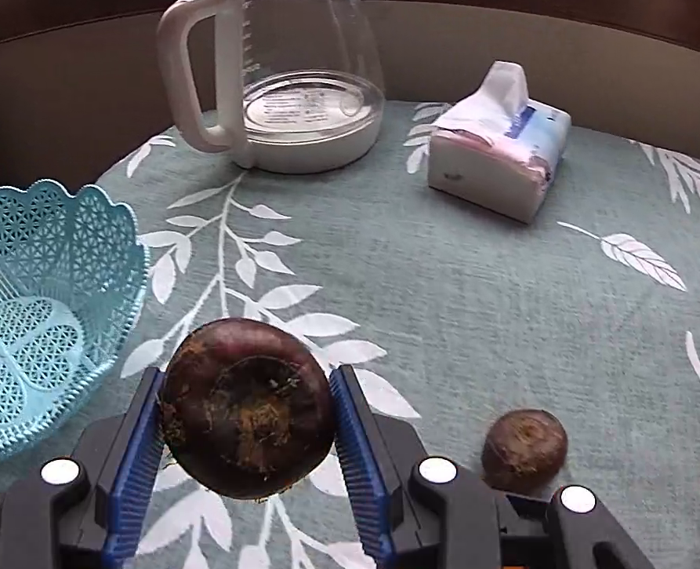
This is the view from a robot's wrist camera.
Operator: At what distance from the camera does the spot at pixel (191,399) appear, in inches? Tell me briefly.
Robot: 4 inches.
Operator: Guess how far the smaller dark fruit seen at (524,439) is from the lens. [inches] Tell me briefly.
Robot: Approximately 8 inches.
Operator: What's the depth of the tissue pack seen at (497,162) in this frame, in inches? Tell me briefly.
Robot: Close to 13 inches.
Operator: Camera-to-spot at pixel (567,413) range, in inches? Tell me briefly.
Robot: Depth: 9 inches.
Operator: What's the distance to the light blue lattice basket seen at (66,241) from the camera position, in inches? Tell me briefly.
Robot: Estimated at 11 inches.
